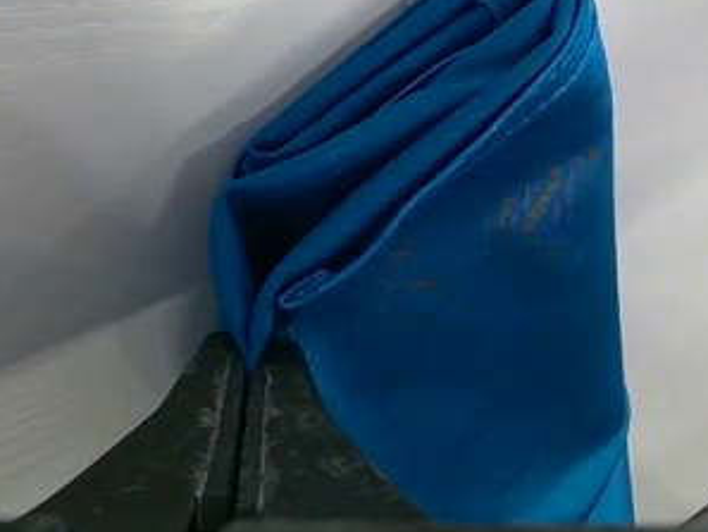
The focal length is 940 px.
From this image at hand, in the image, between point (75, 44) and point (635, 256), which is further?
point (635, 256)

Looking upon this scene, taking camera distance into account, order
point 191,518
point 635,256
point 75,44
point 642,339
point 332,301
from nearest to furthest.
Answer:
point 191,518 < point 75,44 < point 332,301 < point 635,256 < point 642,339

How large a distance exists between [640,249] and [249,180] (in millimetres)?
163

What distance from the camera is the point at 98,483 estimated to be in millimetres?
85

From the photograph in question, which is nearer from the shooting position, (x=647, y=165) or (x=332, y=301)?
(x=332, y=301)

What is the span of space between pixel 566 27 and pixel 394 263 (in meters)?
0.048

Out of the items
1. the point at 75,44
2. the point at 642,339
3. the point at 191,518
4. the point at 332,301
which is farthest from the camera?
the point at 642,339

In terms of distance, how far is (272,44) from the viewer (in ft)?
0.481

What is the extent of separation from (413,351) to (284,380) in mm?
62

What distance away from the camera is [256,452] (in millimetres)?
94

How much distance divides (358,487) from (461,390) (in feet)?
0.363

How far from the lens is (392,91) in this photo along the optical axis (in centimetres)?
15.4

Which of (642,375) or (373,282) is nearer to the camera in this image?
(373,282)

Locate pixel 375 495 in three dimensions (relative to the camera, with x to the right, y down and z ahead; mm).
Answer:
(2, 20, 83)

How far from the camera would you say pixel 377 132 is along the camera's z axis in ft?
0.486

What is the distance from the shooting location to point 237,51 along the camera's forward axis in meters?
0.142

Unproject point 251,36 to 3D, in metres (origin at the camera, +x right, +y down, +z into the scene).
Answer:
(-0.016, -0.035, 0.143)

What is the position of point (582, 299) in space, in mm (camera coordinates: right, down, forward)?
(49, 7, 204)

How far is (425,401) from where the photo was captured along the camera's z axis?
0.187 metres

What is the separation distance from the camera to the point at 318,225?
0.147 m

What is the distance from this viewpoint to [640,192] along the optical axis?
0.848ft

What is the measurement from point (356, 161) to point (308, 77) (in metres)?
0.018

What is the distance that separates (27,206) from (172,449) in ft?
0.176
